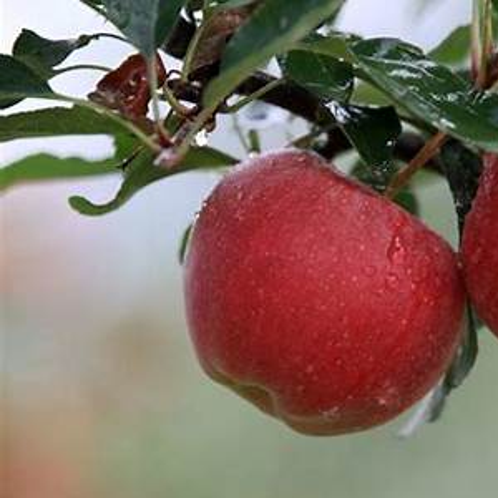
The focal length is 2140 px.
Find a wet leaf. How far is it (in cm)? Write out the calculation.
Location: (148, 176)
Edge pixels: (72, 206), (219, 151)
Apparent size = √((219 - 72)² + (206 - 151)²) = 157 px
Actual size ≈ 4.8 cm
Depth = focal length × actual size / apparent size = 2140 × 4.8 / 157 = 65.4 cm
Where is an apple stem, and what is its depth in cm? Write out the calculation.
Location: (415, 165)
Edge pixels: (385, 196), (444, 133)
Apparent size = √((444 - 385)² + (196 - 133)²) = 86 px
Actual size ≈ 2.5 cm
Depth = focal length × actual size / apparent size = 2140 × 2.5 / 86 = 62.2 cm
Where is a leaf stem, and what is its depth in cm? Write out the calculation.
Location: (113, 118)
Edge pixels: (58, 93), (160, 148)
Apparent size = √((160 - 58)² + (148 - 93)²) = 116 px
Actual size ≈ 3.1 cm
Depth = focal length × actual size / apparent size = 2140 × 3.1 / 116 = 57.2 cm
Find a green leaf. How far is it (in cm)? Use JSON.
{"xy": [439, 95], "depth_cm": 56.5}
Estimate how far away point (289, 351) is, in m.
0.58
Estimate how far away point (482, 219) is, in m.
0.59
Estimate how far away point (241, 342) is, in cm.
58.6
